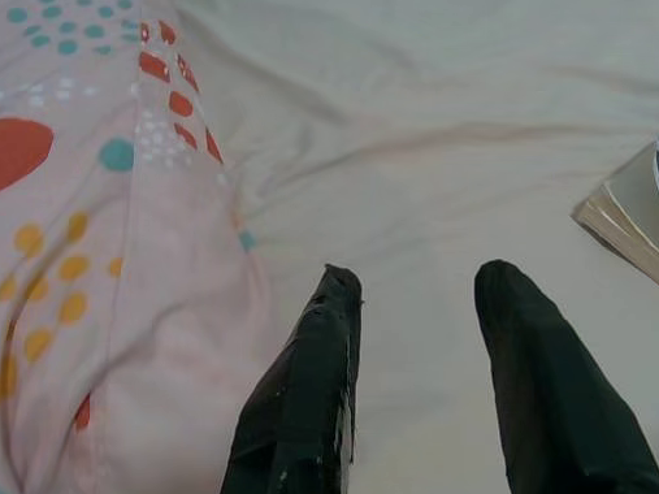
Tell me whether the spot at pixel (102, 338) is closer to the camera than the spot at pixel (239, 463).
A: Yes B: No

B

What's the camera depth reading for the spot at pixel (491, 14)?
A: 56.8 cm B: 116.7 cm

A

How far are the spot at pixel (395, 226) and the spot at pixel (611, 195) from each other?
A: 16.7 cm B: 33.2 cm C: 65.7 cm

A

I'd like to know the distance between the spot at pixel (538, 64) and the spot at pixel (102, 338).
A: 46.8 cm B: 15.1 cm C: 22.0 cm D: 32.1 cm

A

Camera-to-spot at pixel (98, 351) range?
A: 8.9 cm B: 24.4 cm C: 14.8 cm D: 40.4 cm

B

